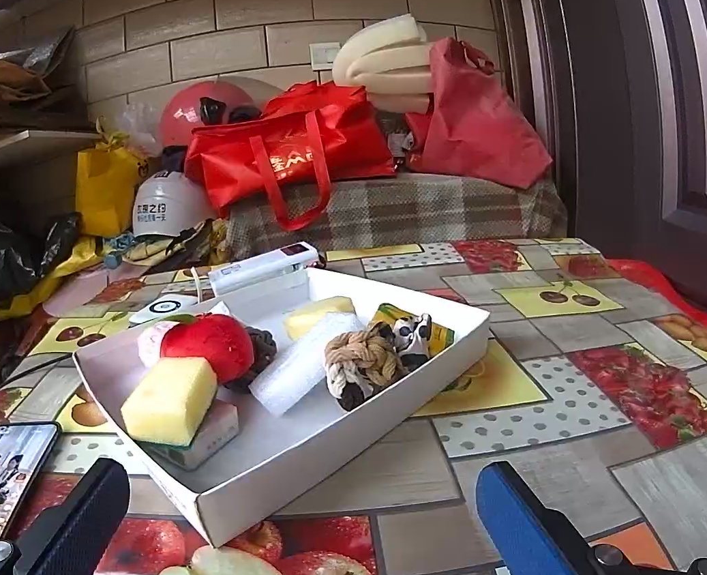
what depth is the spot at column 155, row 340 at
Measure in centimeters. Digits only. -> 33.8
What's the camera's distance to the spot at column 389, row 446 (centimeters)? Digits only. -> 26.2
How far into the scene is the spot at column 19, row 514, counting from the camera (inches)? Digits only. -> 6.9
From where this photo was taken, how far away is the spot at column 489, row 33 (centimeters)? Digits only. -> 106.8
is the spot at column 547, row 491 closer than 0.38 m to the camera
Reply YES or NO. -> YES
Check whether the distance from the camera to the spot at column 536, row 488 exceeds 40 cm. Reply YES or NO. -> NO
